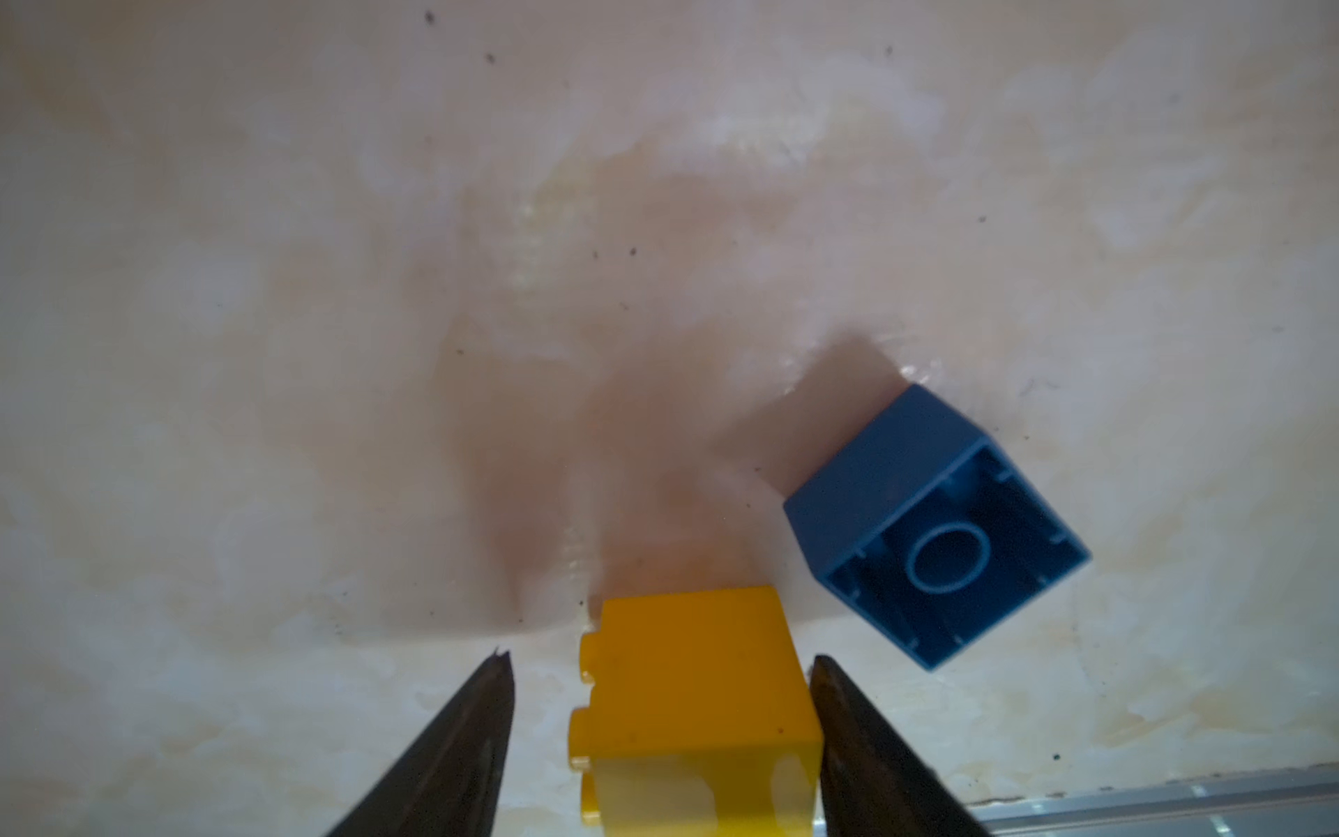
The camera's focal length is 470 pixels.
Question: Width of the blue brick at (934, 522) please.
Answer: 1.2 in

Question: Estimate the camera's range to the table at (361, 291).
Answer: 3.0 in

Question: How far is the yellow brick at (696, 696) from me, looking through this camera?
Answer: 3.3 in

